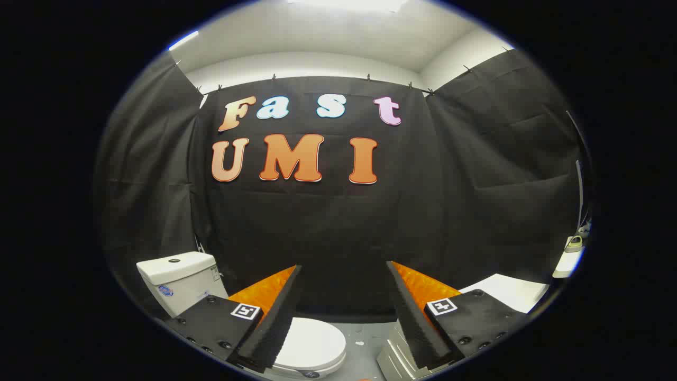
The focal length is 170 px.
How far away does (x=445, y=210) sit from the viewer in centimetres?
102.7

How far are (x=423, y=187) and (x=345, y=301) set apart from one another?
1.022 metres

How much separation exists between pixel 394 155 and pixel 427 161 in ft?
0.779

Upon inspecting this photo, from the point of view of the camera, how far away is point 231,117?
1.021m

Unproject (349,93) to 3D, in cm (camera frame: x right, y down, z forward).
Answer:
(4.8, -91.4, 110.3)

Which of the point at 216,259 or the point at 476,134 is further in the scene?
the point at 216,259

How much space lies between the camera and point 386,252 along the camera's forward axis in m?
0.999

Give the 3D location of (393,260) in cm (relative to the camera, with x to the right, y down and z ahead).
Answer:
(31.2, 45.1, 99.4)

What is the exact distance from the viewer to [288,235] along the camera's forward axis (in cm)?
98.1

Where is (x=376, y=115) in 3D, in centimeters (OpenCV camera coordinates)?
(23.8, -67.5, 109.6)

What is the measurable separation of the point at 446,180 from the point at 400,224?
0.476 meters

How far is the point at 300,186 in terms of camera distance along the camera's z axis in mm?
1001

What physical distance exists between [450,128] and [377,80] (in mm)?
813

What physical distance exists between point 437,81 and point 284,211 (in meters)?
1.892

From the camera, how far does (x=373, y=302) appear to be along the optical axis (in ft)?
3.213

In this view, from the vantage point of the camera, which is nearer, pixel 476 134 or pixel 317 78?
pixel 476 134

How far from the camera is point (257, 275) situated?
3.234 ft

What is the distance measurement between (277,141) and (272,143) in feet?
0.126

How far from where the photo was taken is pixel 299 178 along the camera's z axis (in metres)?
1.002

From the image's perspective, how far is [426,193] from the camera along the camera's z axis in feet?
3.377
